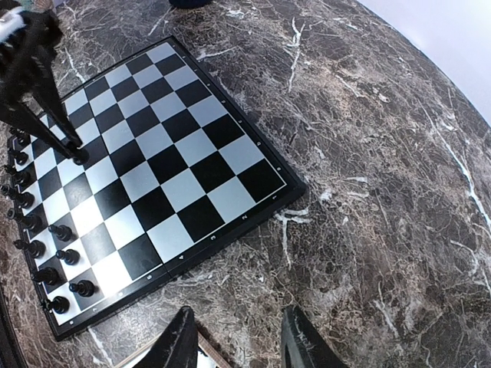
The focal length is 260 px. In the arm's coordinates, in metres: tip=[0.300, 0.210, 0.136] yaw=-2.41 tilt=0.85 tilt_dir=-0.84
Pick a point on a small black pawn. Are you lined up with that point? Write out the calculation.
Small black pawn: pixel (84, 287)
Going straight down, the gripper lands at: (240, 302)
Offset right in the image: about -0.137 m
Offset up in the image: about 0.003 m
Image right, in the arm's axes = (cos(yaw), sin(yaw)) = (cos(-2.41), sin(-2.41)) = (-0.744, -0.668)
Image up, in the arm's axes = (-sin(yaw), cos(yaw)) = (0.668, -0.744)
Move = offset right * image right + offset up * image up = -0.137 * (-0.744, -0.668) + 0.003 * (0.668, -0.744) = (0.104, 0.089) m
Target = tip + move = (0.300, 0.210) + (0.104, 0.089) = (0.404, 0.299) m
Distance to move = sqrt(0.104^2 + 0.089^2) = 0.137 m
Lined up (within 0.02 m)? 0.137 >= 0.02, so no
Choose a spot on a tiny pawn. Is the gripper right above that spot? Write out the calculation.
Tiny pawn: pixel (64, 233)
Going straight down, the gripper lands at: (240, 302)
Offset right in the image: about -0.170 m
Offset up in the image: about 0.052 m
Image right, in the arm's axes = (cos(yaw), sin(yaw)) = (cos(-2.41), sin(-2.41)) = (-0.744, -0.668)
Image up, in the arm's axes = (-sin(yaw), cos(yaw)) = (0.668, -0.744)
Move = offset right * image right + offset up * image up = -0.170 * (-0.744, -0.668) + 0.052 * (0.668, -0.744) = (0.161, 0.075) m
Target = tip + move = (0.300, 0.210) + (0.161, 0.075) = (0.461, 0.285) m
Distance to move = sqrt(0.161^2 + 0.075^2) = 0.178 m
Lined up (within 0.02 m)? 0.178 >= 0.02, so no
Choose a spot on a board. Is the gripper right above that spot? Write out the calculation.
Board: pixel (181, 175)
Going straight down, the gripper lands at: (240, 302)
Offset right in the image: about -0.054 m
Offset up in the image: about 0.112 m
Image right, in the arm's axes = (cos(yaw), sin(yaw)) = (cos(-2.41), sin(-2.41)) = (-0.744, -0.668)
Image up, in the arm's axes = (-sin(yaw), cos(yaw)) = (0.668, -0.744)
Move = offset right * image right + offset up * image up = -0.054 * (-0.744, -0.668) + 0.112 * (0.668, -0.744) = (0.115, -0.047) m
Target = tip + move = (0.300, 0.210) + (0.115, -0.047) = (0.415, 0.163) m
Distance to move = sqrt(0.115^2 + (-0.047)^2) = 0.124 m
Lined up (within 0.02 m)? 0.124 >= 0.02, so no
